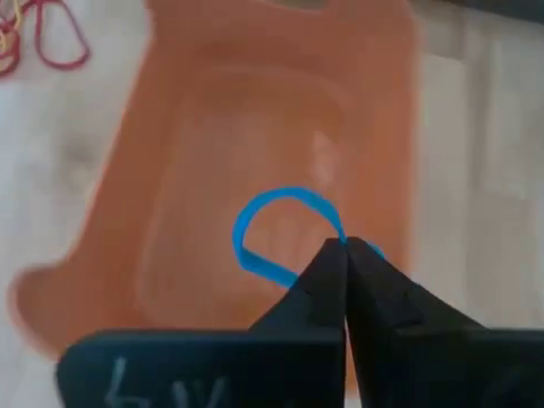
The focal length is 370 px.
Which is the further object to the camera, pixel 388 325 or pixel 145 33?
pixel 145 33

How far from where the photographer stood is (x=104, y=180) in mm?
189

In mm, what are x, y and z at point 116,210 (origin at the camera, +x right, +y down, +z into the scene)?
(-80, 3, 197)

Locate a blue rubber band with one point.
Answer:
[270,221]

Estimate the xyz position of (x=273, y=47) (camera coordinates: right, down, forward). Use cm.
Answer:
(0.2, -10.0, 23.6)

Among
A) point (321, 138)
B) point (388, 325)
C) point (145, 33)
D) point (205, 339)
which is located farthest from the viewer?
point (145, 33)

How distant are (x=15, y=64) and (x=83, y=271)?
0.17m

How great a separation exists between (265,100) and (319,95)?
0.121ft

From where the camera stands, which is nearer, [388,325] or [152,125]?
[388,325]

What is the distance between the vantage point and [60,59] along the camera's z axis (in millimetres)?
255

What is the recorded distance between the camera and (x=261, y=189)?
0.23 meters

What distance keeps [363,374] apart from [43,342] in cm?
11.3

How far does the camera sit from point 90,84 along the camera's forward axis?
249 millimetres

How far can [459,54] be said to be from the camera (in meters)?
0.28

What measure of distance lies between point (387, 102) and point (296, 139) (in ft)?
0.20

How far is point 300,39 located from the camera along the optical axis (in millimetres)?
226

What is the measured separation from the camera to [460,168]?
0.799 ft

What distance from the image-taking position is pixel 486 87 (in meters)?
0.27
